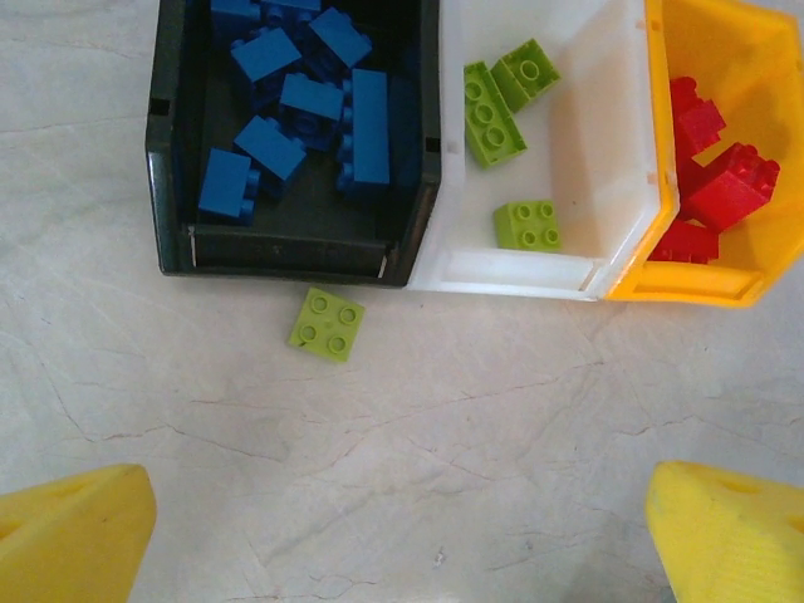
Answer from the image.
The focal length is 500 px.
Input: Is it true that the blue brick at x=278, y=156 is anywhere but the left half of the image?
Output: no
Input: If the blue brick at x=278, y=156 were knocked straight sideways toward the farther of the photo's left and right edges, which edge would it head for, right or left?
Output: right
